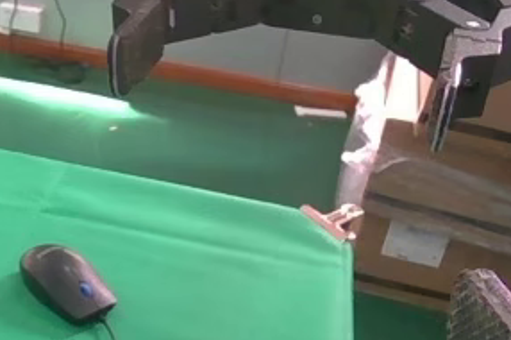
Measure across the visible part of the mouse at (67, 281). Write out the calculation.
True size: about 6.0 cm
Opposite edges: (46, 303), (88, 261)
Apparent size = sqrt((88 - 46)^2 + (303 - 261)^2) = 59 px
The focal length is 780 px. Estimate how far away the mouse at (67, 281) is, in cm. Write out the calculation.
Distance from the camera = focal length * true size / apparent size = 780 * 6.0 / 59 = 79.3 cm
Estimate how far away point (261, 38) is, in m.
3.30
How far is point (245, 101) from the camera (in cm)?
325.2
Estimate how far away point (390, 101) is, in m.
1.91
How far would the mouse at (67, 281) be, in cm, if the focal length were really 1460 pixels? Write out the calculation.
Distance from the camera = focal length * true size / apparent size = 1460 * 6.0 / 59 = 148.5 cm
